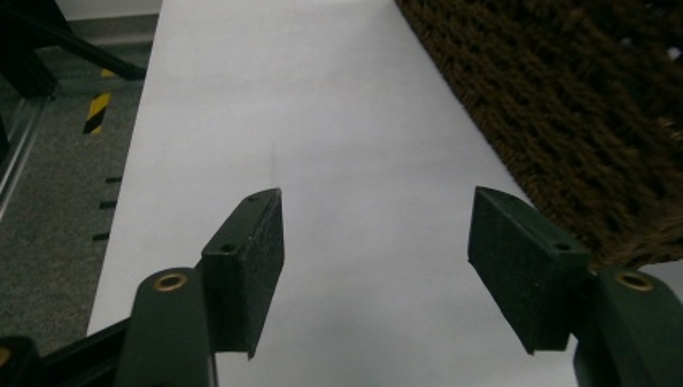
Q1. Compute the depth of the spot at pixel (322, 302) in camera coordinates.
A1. The camera is 13.7 cm from the spot at pixel (322, 302).

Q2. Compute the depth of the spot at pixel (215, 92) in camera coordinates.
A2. The camera is 21.1 cm from the spot at pixel (215, 92).

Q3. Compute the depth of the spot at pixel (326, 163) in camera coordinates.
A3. The camera is 18.0 cm from the spot at pixel (326, 163).

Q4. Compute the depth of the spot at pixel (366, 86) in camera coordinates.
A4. The camera is 21.8 cm from the spot at pixel (366, 86).

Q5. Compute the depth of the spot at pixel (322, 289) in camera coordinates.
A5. The camera is 14.0 cm from the spot at pixel (322, 289).

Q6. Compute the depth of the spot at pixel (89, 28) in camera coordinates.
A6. The camera is 126.3 cm from the spot at pixel (89, 28).

